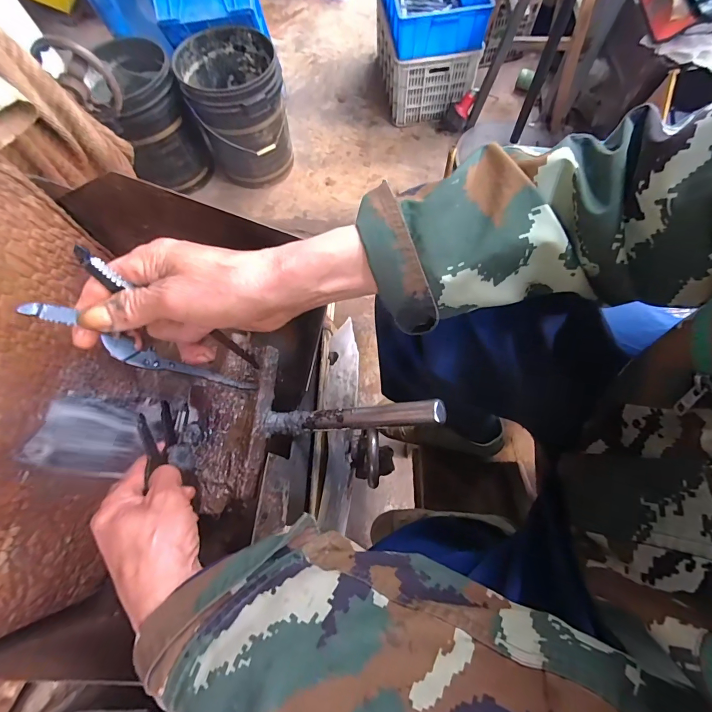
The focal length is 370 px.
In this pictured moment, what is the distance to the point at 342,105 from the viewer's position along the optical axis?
6.351 ft

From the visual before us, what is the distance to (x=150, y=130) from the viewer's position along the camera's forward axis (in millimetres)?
1377

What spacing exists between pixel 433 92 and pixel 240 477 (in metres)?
1.860

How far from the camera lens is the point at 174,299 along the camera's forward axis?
22.7cm

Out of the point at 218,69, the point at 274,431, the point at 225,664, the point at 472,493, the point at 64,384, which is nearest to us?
the point at 225,664

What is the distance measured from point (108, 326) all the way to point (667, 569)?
39.6 cm

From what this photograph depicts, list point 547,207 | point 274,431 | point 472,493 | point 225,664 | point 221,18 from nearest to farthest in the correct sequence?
point 225,664 < point 547,207 < point 274,431 < point 472,493 < point 221,18

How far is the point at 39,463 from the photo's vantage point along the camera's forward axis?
1.177 ft

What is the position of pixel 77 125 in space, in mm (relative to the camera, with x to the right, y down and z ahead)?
(-353, -293, 470)

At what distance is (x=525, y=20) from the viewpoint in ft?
5.534

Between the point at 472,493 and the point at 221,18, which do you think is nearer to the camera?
the point at 472,493

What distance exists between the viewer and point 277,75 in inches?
54.63

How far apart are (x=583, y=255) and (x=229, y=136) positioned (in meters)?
1.520

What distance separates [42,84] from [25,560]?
51.1cm

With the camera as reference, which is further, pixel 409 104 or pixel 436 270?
pixel 409 104

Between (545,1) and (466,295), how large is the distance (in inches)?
86.91

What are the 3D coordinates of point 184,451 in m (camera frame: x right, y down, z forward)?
(-0.154, 0.086, 0.333)

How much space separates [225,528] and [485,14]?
1915mm

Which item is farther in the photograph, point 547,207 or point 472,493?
point 472,493

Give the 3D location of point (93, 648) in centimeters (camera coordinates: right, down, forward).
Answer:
(-21.4, 23.8, 30.5)

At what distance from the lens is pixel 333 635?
0.200 metres

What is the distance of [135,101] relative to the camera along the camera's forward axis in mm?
1293

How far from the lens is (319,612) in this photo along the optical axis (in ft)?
0.704
